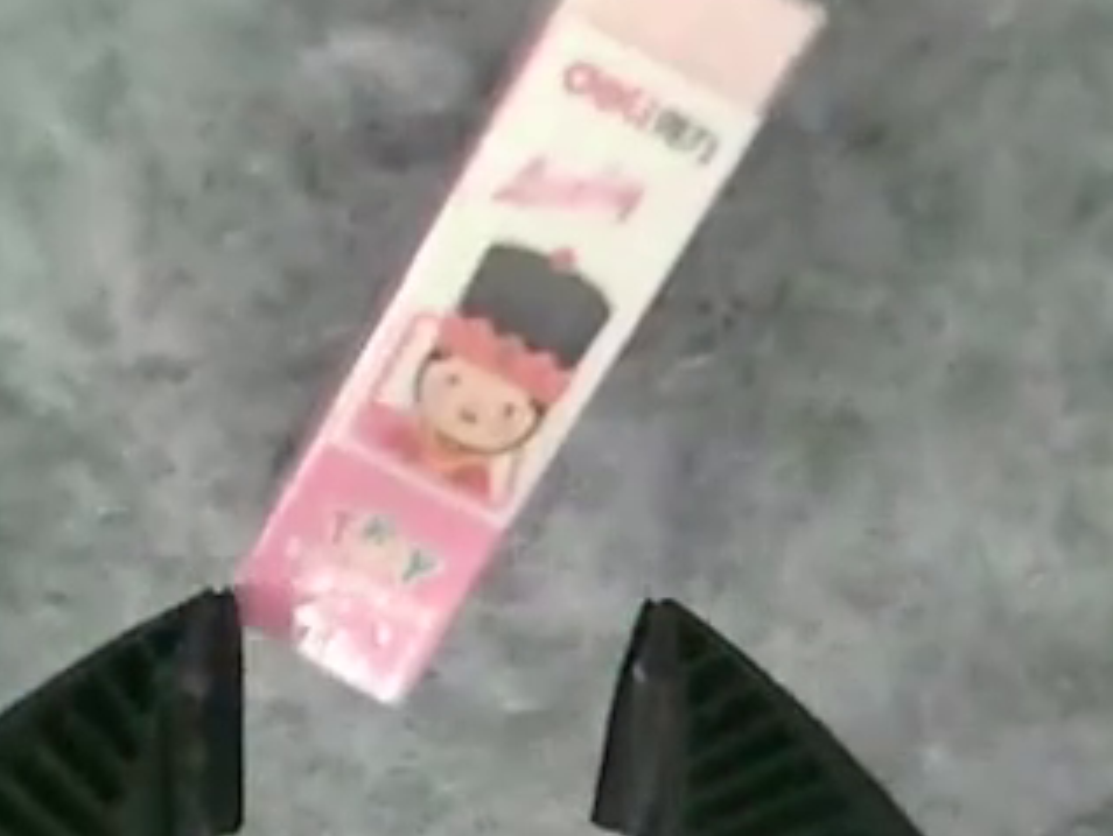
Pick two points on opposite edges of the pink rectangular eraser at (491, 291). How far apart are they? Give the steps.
Real size ≈ 1.6 cm
Opposite edges: (421, 250), (614, 363)
Size in pixels = √((614 − 421)² + (363 − 250)²) = 224 px
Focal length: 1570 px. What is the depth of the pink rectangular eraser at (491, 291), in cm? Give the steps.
Distance = focal length × real size / size in pixels = 1570 × 1.6 / 224 = 11.2 cm
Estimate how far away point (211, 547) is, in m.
0.13
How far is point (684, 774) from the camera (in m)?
0.11
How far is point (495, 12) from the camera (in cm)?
11.9
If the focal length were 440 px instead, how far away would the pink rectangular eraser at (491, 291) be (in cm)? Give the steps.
Distance = focal length × real size / size in pixels = 440 × 1.6 / 224 = 3.1 cm
